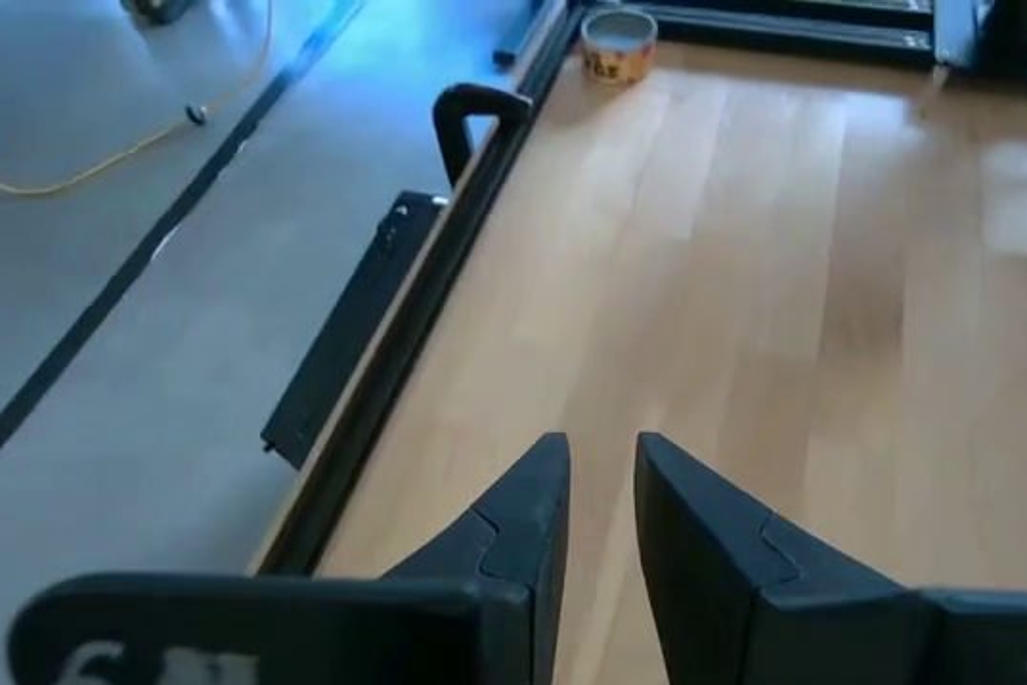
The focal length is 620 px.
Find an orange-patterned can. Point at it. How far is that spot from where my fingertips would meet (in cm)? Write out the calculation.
Where the fingertips would meet: at (598, 459), depth ~ 11.0 cm
Orange-patterned can: at (626, 35), depth ~ 53.7 cm
Forward = object depth - fingertip depth = 53.7 - 11.0 = 42.7 cm
Right of the fingertips ~ 6.4 cm
Down from the fingertips ~ -29.4 cm
Straight-line distance = sqrt(forward**2 + right**2 + down**2) = sqrt(42.7**2 + 6.4**2 + (-29.4)**2) = 52.2 cm
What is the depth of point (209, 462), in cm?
131.9
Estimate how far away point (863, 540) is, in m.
0.32
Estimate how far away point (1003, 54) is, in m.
0.48
